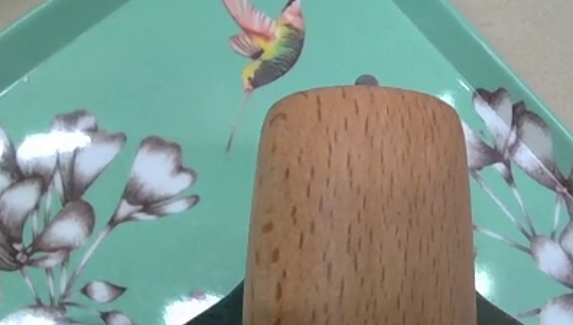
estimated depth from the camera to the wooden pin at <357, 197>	89 millimetres
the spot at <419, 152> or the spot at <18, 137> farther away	The spot at <18, 137>
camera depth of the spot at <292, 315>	85 millimetres
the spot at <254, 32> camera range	269 millimetres
